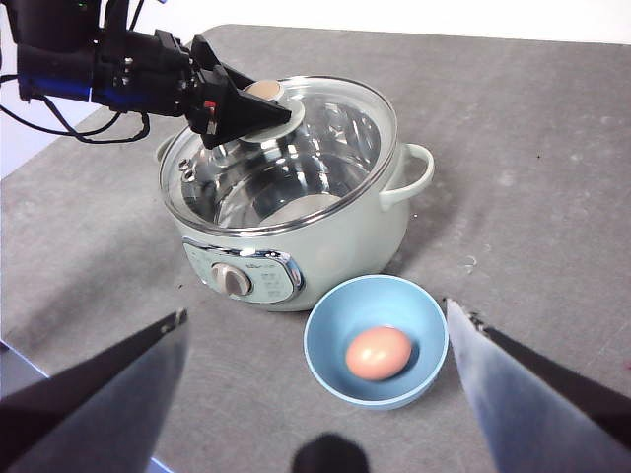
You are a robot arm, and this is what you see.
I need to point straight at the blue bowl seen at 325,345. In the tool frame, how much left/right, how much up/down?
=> Right: 0.1 inches, then down: 6.5 inches
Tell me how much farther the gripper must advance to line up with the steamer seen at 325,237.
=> 9.1 inches
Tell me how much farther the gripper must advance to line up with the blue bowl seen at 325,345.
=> 8.7 inches
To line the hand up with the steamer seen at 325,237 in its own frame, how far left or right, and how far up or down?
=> Right: 0.1 inches, then down: 2.5 inches
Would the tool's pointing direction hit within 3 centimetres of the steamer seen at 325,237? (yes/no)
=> No
